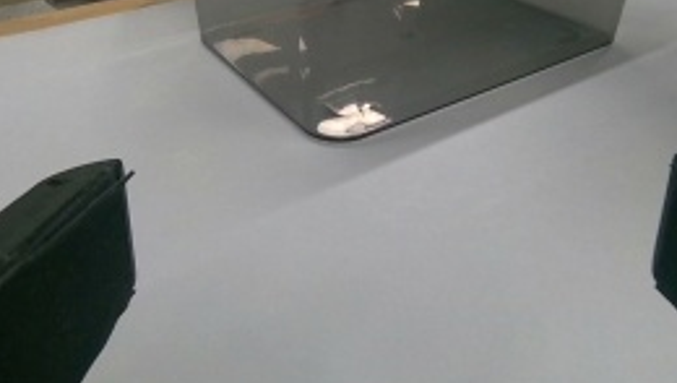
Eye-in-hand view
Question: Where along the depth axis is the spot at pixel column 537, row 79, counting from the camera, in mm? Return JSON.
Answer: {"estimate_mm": 316}

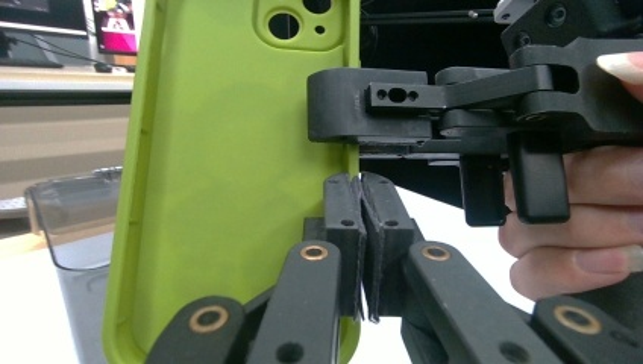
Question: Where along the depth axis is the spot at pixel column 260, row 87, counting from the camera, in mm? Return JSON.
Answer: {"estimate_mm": 163}

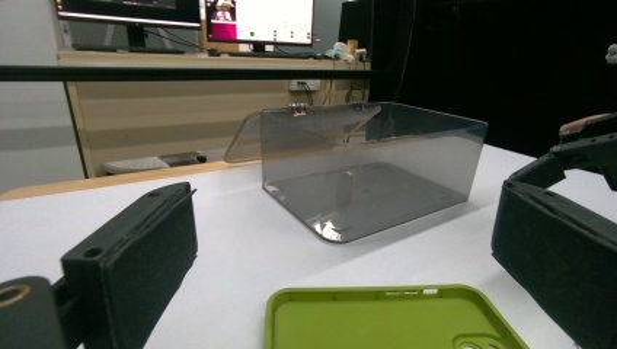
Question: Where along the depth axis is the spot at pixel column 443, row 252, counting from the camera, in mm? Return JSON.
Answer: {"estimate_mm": 293}

